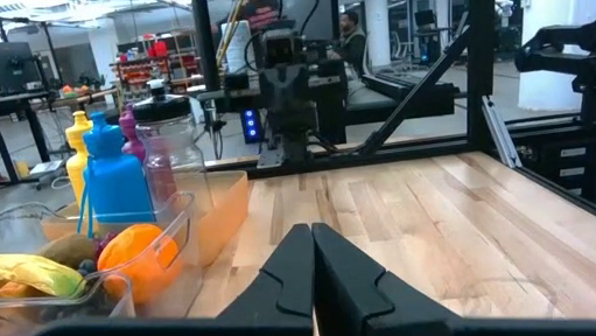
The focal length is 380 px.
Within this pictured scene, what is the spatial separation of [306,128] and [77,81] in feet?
16.559

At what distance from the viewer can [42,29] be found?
451.4cm

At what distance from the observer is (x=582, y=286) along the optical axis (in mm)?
355

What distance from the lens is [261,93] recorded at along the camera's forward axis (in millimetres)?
575

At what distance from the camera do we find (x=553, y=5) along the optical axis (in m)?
3.206

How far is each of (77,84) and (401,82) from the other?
493.0cm

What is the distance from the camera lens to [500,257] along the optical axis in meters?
0.413

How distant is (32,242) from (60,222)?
46 mm

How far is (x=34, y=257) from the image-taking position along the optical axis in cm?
32.9

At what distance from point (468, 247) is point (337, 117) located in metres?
0.677

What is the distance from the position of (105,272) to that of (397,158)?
59.3 centimetres

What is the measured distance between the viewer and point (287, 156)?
0.778 metres

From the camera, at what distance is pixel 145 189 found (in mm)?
484

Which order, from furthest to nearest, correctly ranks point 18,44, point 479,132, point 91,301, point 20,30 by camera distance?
point 20,30, point 18,44, point 479,132, point 91,301

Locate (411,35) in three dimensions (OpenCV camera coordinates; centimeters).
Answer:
(131.2, -154.3, 447.9)

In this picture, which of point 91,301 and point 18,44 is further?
point 18,44

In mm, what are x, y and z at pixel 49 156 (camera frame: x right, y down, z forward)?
(-2930, -131, 4269)

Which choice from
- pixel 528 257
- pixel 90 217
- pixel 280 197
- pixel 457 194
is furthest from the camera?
pixel 280 197

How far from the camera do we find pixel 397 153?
2.481 feet

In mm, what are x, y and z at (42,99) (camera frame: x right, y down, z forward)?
(-2808, -751, 3976)

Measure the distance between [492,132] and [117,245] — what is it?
0.655 meters

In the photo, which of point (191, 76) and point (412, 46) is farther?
point (191, 76)
